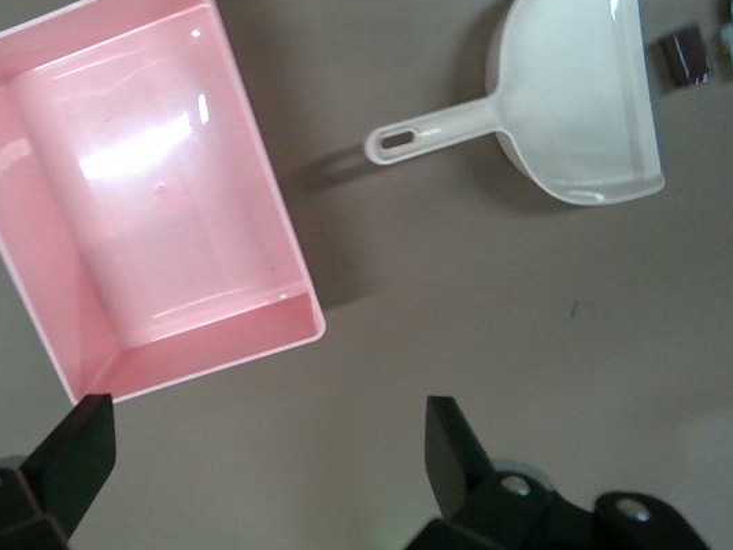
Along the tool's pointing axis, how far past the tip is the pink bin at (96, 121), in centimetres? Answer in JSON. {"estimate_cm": 37.1}
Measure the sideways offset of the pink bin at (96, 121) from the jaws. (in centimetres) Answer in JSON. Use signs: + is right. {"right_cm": -19.4}
